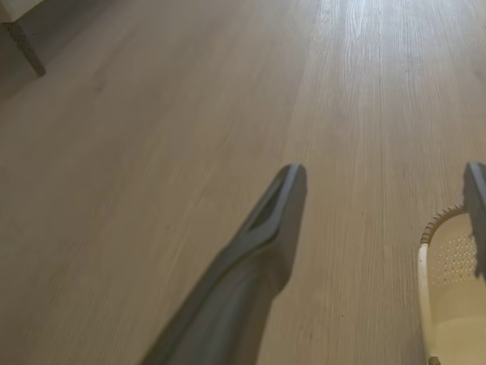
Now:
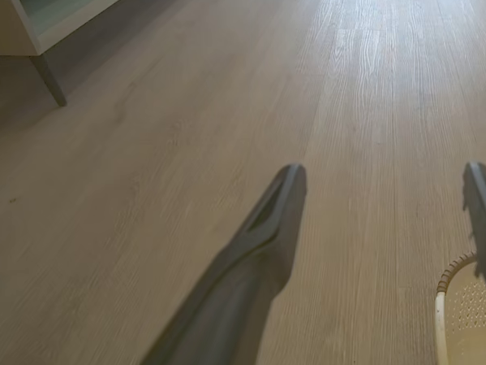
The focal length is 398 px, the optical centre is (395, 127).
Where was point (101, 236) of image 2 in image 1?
[87, 202]
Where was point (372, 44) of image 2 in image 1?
[358, 7]
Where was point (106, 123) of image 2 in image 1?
[87, 91]
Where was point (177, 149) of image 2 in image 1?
[160, 115]
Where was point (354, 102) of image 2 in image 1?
[341, 66]
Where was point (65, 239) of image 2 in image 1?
[50, 206]
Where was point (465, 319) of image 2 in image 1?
[450, 272]
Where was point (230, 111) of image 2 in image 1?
[213, 77]
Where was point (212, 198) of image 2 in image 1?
[197, 163]
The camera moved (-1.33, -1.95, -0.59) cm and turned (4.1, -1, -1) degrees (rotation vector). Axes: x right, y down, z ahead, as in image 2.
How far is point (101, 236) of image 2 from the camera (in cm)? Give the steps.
Same point in image 1: (87, 202)
Lens distortion: too large to triangulate
Depth ≈ 66.0 cm
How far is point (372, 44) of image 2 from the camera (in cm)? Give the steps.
Same point in image 1: (358, 7)
Lens distortion: small
Without the rotation = (358, 7) rotated by (-4.1, 1, 1) degrees = (367, 37)
Parallax in y = 37 - 44 = -7 px, too small to triangulate
Depth ≈ 124.8 cm
